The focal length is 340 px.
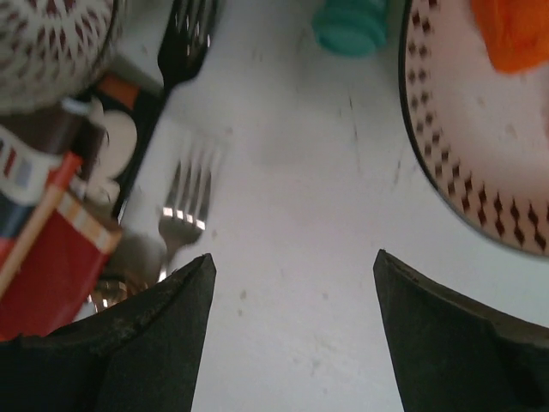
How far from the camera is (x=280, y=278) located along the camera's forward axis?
0.709 feet

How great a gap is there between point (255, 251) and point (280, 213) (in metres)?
0.029

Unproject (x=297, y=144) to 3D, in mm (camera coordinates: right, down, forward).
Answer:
(12, -35, 189)

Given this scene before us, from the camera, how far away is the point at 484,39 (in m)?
0.151

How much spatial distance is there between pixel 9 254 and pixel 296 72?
0.183 metres

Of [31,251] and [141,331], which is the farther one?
[31,251]

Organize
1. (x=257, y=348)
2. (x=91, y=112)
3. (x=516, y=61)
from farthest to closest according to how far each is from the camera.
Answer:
(x=257, y=348) → (x=91, y=112) → (x=516, y=61)

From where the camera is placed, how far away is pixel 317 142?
18.8 cm

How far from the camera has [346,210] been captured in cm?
20.1

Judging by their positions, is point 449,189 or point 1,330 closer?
point 449,189

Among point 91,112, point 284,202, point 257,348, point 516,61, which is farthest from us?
point 257,348

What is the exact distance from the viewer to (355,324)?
22.7cm

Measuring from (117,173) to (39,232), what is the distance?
0.055m

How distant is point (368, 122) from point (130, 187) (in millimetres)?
140

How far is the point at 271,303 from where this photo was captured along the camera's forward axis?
0.729 ft

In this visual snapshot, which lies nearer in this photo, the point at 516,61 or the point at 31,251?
the point at 516,61

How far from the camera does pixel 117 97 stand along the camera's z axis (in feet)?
0.551

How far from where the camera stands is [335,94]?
0.180 meters

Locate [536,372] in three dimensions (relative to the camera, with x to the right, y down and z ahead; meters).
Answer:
(0.041, 0.026, 0.053)

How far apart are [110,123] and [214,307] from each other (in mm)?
130

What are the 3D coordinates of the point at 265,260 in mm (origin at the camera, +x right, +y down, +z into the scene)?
(-6, 33, 212)

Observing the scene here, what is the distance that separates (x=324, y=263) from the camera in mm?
212

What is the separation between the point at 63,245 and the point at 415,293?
0.600 feet
